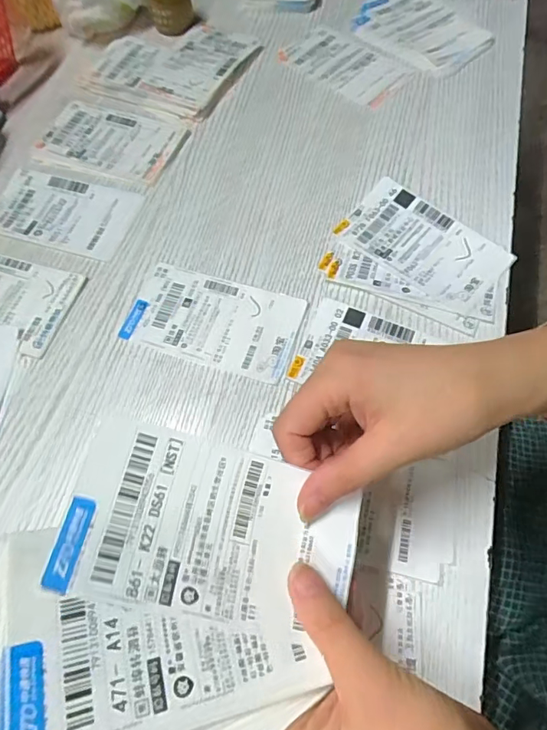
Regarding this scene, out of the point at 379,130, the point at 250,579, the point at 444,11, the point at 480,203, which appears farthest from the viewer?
the point at 444,11

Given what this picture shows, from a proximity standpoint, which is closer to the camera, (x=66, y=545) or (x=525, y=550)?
(x=66, y=545)

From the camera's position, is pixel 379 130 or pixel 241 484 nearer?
pixel 241 484

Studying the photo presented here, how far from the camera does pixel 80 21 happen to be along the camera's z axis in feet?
1.682

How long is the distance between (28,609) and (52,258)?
0.997 feet

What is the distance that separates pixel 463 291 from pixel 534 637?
0.818ft

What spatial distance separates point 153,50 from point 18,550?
51.3cm

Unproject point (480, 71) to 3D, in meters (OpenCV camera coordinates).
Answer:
(0.212, -0.300, 0.498)

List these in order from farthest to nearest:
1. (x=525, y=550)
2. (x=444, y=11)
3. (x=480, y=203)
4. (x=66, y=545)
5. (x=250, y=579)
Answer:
1. (x=444, y=11)
2. (x=480, y=203)
3. (x=525, y=550)
4. (x=250, y=579)
5. (x=66, y=545)

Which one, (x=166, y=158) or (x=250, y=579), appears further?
(x=166, y=158)

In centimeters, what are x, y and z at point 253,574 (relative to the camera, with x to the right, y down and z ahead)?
(-0.9, 9.4, 21.8)

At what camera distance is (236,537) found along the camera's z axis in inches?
8.76

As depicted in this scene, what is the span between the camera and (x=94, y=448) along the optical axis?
1.087ft

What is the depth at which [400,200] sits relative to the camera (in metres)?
0.414

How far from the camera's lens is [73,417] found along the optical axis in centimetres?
34.5

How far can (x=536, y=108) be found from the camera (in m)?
1.468

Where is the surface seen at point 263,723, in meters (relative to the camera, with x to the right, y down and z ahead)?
(-0.004, 0.140, 0.190)

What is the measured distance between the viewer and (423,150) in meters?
0.443

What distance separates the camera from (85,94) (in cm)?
49.1

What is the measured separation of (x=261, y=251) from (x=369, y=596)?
0.268 meters

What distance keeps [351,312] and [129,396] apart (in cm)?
17.6

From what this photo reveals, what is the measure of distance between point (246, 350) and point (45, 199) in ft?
0.789

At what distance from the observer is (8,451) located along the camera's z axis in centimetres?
33.4
